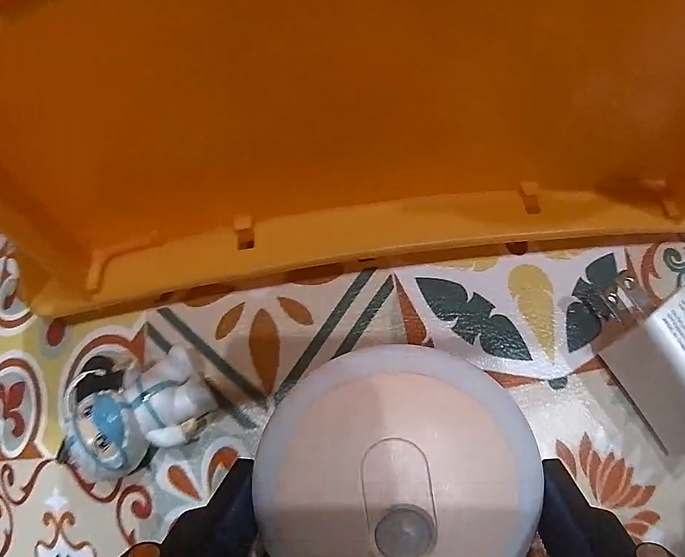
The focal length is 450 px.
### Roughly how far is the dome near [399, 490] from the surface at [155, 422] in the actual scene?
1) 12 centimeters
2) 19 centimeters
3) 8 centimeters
3

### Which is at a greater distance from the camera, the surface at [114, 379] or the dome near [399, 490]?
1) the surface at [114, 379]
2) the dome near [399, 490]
1

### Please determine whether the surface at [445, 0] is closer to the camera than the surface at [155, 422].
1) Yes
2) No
1

